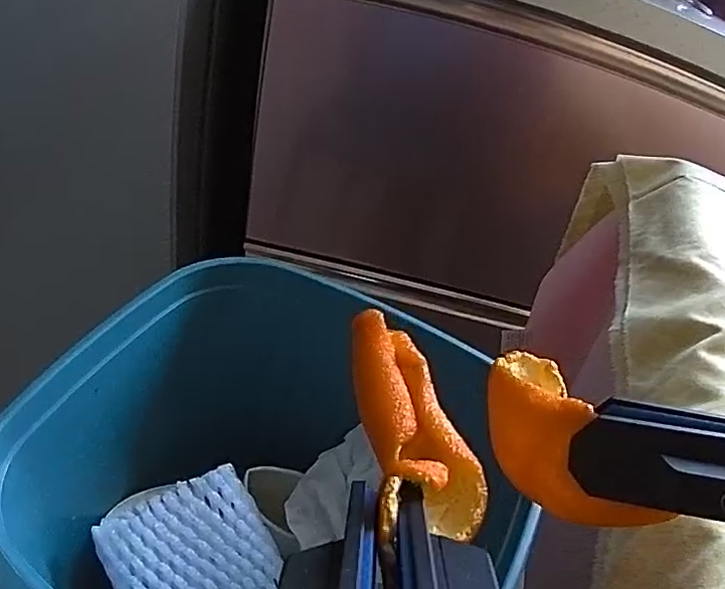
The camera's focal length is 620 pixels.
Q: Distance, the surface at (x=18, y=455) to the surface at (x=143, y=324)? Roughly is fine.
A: 3 in
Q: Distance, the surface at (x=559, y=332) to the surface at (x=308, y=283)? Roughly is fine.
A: 10 in
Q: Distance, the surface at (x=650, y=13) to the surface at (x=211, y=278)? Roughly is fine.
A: 17 in
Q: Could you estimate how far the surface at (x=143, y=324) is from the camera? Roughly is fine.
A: 10 in
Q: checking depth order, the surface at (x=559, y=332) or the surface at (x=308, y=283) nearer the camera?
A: the surface at (x=308, y=283)
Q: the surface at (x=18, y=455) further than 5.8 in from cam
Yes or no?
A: yes
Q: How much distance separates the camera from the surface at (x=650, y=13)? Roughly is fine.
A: 18 in
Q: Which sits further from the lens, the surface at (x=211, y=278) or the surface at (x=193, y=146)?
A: the surface at (x=193, y=146)
